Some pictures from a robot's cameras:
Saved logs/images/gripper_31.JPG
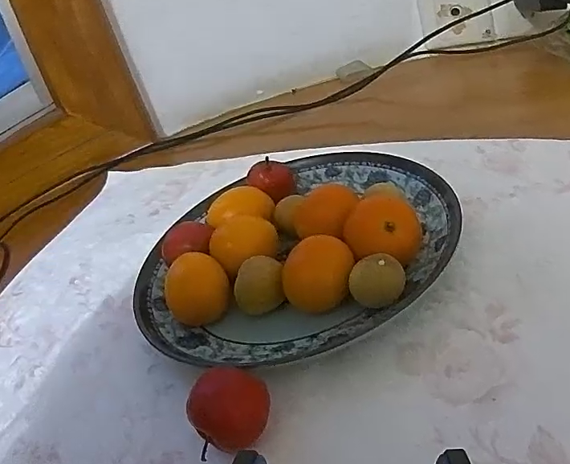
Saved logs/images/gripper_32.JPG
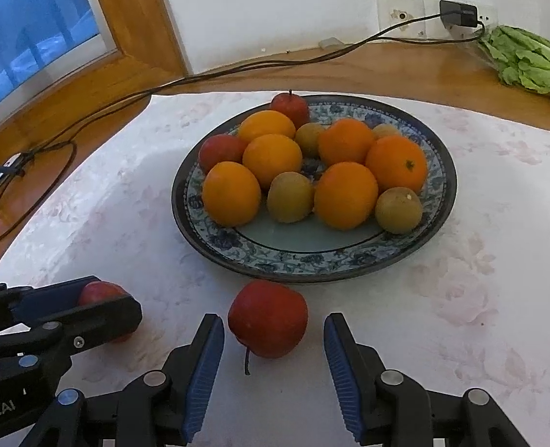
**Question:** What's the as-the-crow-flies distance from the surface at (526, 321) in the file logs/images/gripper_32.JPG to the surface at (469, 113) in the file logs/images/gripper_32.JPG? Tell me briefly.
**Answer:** Approximately 20.9 centimeters.

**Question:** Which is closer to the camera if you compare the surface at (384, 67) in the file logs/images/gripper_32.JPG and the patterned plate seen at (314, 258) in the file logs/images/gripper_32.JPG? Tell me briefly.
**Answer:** The patterned plate seen at (314, 258) in the file logs/images/gripper_32.JPG is the nearer one.

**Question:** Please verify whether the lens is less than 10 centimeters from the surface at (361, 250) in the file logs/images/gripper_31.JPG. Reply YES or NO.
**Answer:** NO.

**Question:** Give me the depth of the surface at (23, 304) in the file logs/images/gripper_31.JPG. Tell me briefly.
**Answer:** Depth: 34.4 centimeters.

